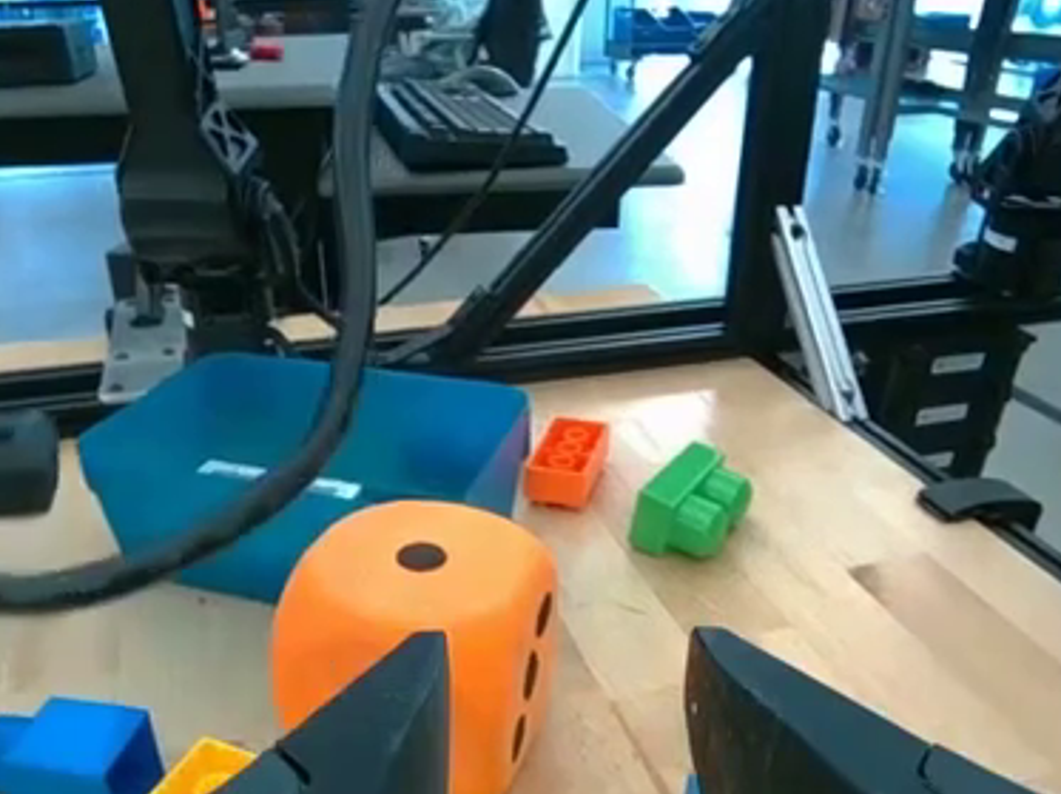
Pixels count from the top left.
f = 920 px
estimated width of the small green block seen at (698, 493) ... 0.044 m
straight-line distance the orange block seen at (564, 465) to the small green block seen at (698, 493) ... 0.073 m
depth at the blue block seen at (72, 761) ... 0.294 m
